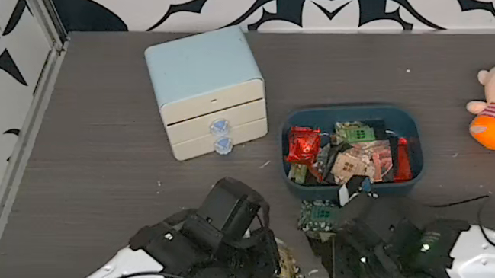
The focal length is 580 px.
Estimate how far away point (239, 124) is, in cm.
99.4
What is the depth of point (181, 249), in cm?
60.1
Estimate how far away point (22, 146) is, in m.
1.112
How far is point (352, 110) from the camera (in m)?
1.038
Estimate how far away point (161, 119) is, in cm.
93.0
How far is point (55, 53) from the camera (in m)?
1.262
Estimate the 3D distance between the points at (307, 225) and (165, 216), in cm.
31.9
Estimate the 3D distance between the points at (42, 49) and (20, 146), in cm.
24.0
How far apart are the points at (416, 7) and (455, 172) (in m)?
0.379
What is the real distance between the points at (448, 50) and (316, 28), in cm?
28.6
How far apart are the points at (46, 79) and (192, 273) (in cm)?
78.2
